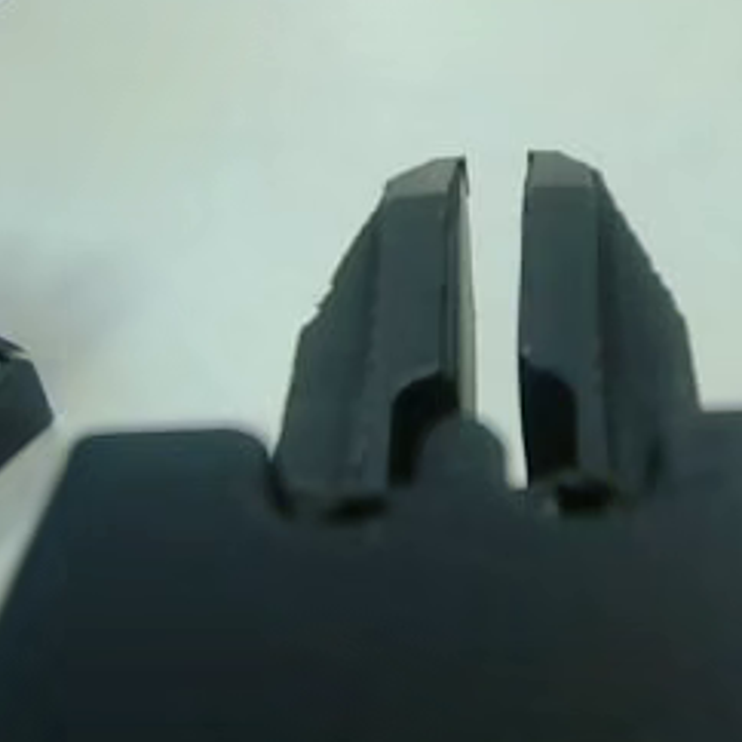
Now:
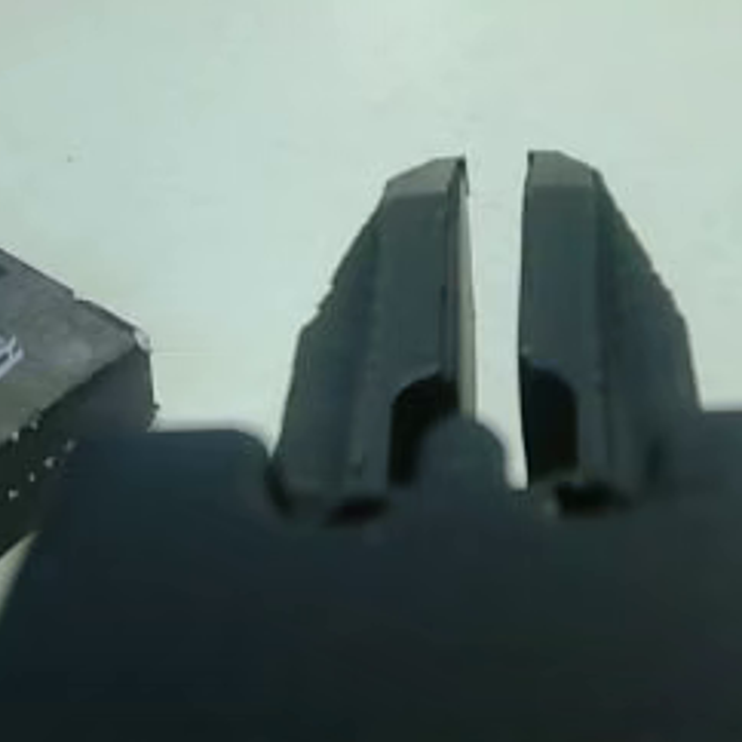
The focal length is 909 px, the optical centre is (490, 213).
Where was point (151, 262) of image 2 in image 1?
[78, 252]
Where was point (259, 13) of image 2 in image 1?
[194, 2]
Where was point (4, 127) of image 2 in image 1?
out of view
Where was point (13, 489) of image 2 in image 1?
out of view
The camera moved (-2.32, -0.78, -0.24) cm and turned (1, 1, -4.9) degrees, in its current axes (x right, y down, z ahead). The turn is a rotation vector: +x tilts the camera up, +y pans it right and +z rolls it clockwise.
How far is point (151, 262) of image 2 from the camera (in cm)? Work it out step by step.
Same point in image 1: (78, 252)
Lens distortion: small
Without the rotation = (78, 252) rotated by (-1, -1, 4.9) degrees = (56, 232)
Disparity in x = 56 − 151 = -95 px
Pixels from centre = 56 − 490 = -434 px
Depth = (focal length × move right − pixels from centre × move ahead) / disparity = (909 × (-2.32) − (-434) × (-0.24)) / (-95) = (-2108.88 − 104.16) / (-95) = -2213.04 / (-95) = 23.3 cm
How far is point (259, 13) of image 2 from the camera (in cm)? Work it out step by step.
Same point in image 1: (194, 2)
Lens distortion: small
Without the rotation = (194, 2) rotated by (-1, -1, 4.9) degrees = (196, -8)
Disparity in x = 196 − 259 = -63 px
Pixels from centre = 196 − 490 = -294 px
Depth = (focal length × move right − pixels from centre × move ahead) / disparity = (909 × (-2.32) − (-294) × (-0.24)) / (-63) = (-2108.88 − 70.56) / (-63) = -2179.44 / (-63) = 34.6 cm
